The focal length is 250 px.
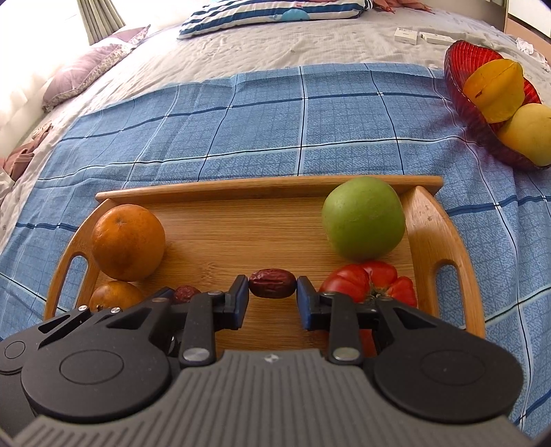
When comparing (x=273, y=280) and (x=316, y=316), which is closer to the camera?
(x=316, y=316)

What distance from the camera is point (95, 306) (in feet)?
0.477

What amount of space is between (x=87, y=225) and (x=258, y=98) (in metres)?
0.280

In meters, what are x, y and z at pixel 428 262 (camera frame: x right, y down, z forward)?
(0.115, 0.032, 0.162)

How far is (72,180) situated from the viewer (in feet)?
1.064

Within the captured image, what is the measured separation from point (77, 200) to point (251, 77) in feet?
1.069

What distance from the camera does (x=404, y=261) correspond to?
0.579ft

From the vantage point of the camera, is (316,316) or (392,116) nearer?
(316,316)

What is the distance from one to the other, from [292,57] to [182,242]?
1.396ft

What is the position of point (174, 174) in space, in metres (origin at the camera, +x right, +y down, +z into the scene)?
(-0.112, -0.052, 0.279)

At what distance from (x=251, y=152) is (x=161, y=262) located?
14.9 cm

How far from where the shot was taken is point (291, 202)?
0.733 feet

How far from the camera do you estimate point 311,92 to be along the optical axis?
330 mm

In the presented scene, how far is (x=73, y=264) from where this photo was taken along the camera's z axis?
0.224 m

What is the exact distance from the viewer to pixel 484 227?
17.6 cm

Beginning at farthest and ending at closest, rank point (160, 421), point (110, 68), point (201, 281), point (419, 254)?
point (110, 68) → point (201, 281) → point (419, 254) → point (160, 421)

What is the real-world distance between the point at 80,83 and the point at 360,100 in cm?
109.8

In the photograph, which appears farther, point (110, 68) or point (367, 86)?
point (110, 68)

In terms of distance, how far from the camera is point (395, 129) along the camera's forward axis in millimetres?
259

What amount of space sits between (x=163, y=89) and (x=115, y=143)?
132 millimetres

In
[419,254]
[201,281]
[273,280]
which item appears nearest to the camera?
[273,280]

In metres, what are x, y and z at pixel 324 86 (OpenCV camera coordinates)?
(0.076, -0.193, 0.333)

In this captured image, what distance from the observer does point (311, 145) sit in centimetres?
26.7
